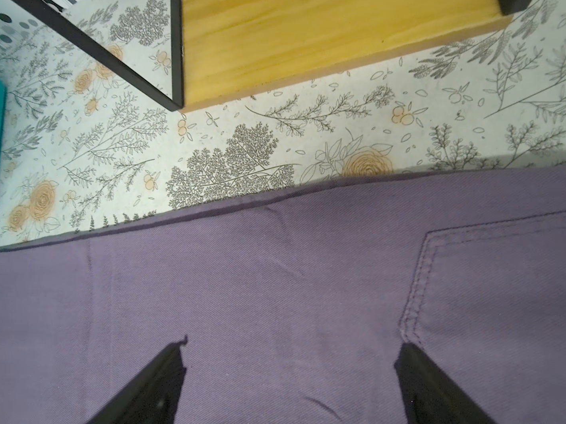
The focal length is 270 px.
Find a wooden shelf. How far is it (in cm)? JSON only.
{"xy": [325, 29], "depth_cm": 23.3}
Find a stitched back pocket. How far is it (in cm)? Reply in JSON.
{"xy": [524, 281], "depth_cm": 17.4}
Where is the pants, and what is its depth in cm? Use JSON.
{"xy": [284, 289], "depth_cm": 21.8}
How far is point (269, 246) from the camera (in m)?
0.227
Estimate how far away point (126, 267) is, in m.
0.264
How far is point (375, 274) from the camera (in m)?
0.201
